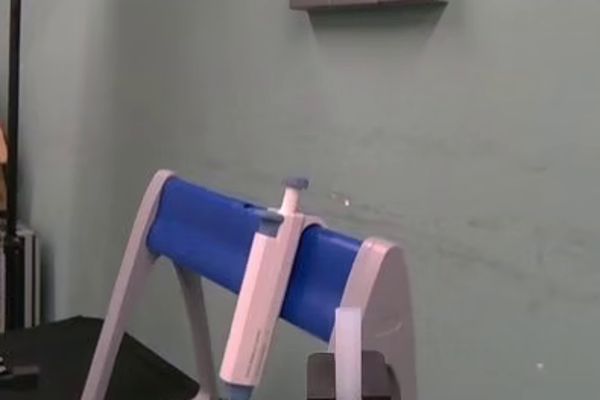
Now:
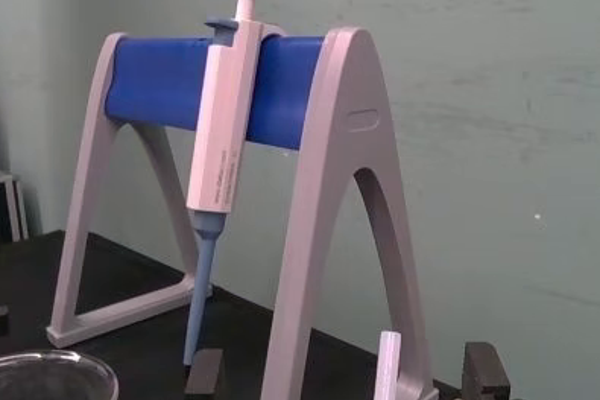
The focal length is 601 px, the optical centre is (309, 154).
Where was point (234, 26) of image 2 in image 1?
[279, 219]
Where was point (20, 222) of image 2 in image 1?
[34, 278]
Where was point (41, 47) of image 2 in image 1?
[78, 114]
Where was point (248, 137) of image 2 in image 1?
[281, 316]
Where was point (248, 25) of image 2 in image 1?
[292, 219]
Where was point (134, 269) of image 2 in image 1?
[151, 375]
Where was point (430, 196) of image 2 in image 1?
[438, 327]
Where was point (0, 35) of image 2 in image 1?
[40, 95]
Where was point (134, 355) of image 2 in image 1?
out of view
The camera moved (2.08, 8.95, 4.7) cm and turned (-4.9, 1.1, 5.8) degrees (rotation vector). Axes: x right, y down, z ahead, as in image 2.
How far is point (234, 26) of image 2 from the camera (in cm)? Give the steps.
Same point in image 1: (279, 219)
Lens distortion: small
With the camera's turn undone = (279, 219) rotated by (4.9, -1.1, -5.8) degrees = (272, 171)
Disparity in y = 171 - 26 = 145 px
Pixels from centre = 171 - 154 = 17 px
Depth = (focal length · move down - pixels from centre · move ahead) / disparity = (601 · 8.95 - 17 · 4.7) / 145 = (5378.95 - 79.9) / 145 = 5299.05 / 145 = 36.5 cm
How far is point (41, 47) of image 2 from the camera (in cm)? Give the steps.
Same point in image 1: (78, 114)
Lens distortion: small
With the camera's turn undone = (78, 114) rotated by (4.9, -1.1, -5.8) degrees = (57, 86)
Disparity in y = 86 - 47 = 39 px
Pixels from centre = 86 - 154 = -68 px
Depth = (focal length · move down - pixels from centre · move ahead) / disparity = (601 · 8.95 - (-68) · 4.7) / 39 = (5378.95 - (-319.6)) / 39 = 5698.55 / 39 = 146.1 cm
